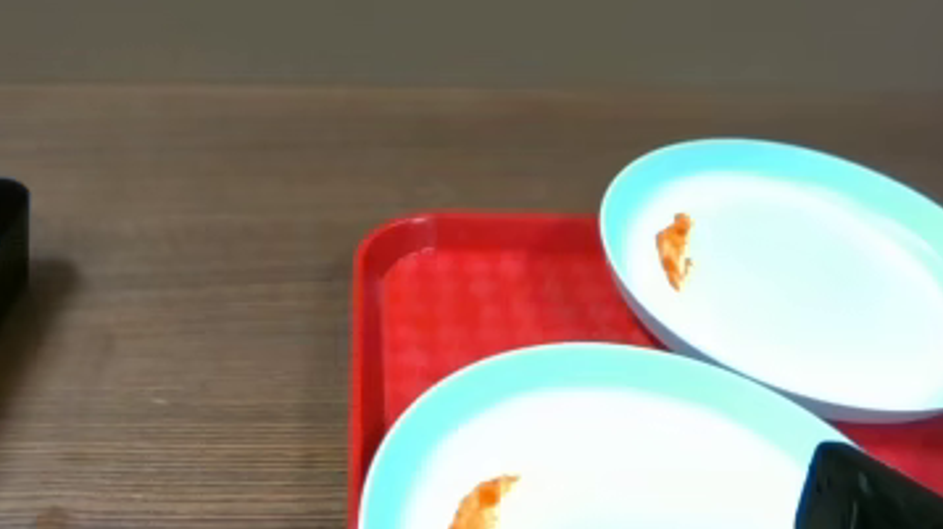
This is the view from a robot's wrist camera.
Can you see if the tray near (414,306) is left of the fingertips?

no

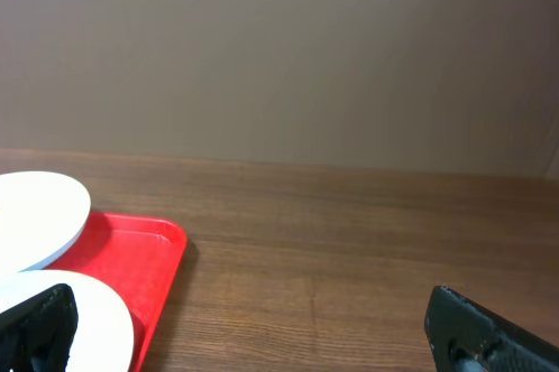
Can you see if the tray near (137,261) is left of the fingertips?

yes

